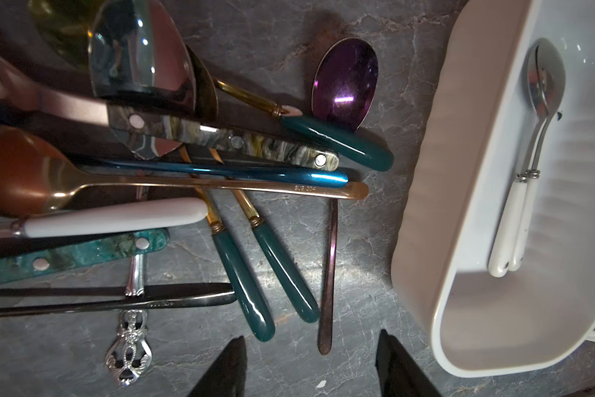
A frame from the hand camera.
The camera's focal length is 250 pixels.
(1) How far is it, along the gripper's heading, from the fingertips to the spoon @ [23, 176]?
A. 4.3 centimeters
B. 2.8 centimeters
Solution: A.
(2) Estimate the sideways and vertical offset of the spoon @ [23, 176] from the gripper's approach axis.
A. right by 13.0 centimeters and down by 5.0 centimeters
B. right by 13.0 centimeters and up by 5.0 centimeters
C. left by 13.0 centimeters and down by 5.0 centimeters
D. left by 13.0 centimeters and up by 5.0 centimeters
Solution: D.
